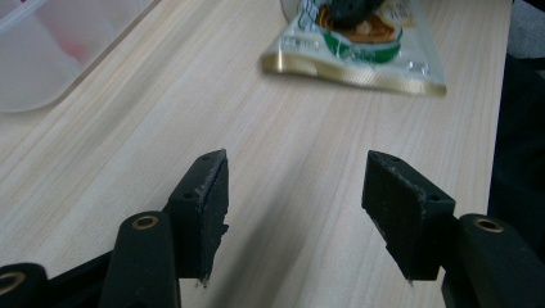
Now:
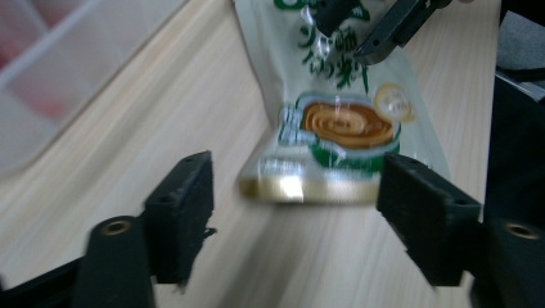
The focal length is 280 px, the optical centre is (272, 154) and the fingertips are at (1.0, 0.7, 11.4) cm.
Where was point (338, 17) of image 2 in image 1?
out of view
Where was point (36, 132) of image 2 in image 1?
[62, 70]
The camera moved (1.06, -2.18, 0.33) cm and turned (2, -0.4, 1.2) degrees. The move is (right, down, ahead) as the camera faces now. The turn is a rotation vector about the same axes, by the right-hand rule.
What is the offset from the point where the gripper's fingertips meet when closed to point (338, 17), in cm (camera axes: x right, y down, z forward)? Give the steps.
Match in image 1: out of view, so can't triangulate
Depth by eye: about 15.3 cm
Right of the camera = (x - centre x) * depth / focal length = (338 - 272) * 15.3 / 280 = 3.6 cm
Down from the camera = (y - centre y) * depth / focal length = (17 - 154) * 15.3 / 280 = -7.5 cm
From the fingertips = (right, down, depth) - fingertips = (3.6, -7.5, 15.3) - (1.0, 0.7, 11.4) = (2.6, -8.2, 3.9) cm
Between the fingers? no
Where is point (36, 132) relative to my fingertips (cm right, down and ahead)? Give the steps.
Match in image 1: (62, 70)
Lens distortion: small
Corrected for the turn = (62, 70) rotated by (-2, 0.4, -1.2) degrees = (65, 85)
Parallax in y = 85 - 132 = -47 px
Pixels from centre = 85 - 154 = -69 px
Depth = (focal length * move down - pixels from centre * move ahead) / parallax = (280 * (-2.18) - (-69) * 0.33) / (-47) = (-610.4 - (-22.77)) / (-47) = -587.63 / (-47) = 12.5 cm
Right of the camera: about -10.7 cm
Down from the camera: about -1.0 cm
From the fingertips = (right, down, depth) - fingertips = (-10.7, -1.0, 12.5) - (1.0, 0.7, 11.4) = (-11.7, -1.7, 1.1) cm
Between the fingers? no
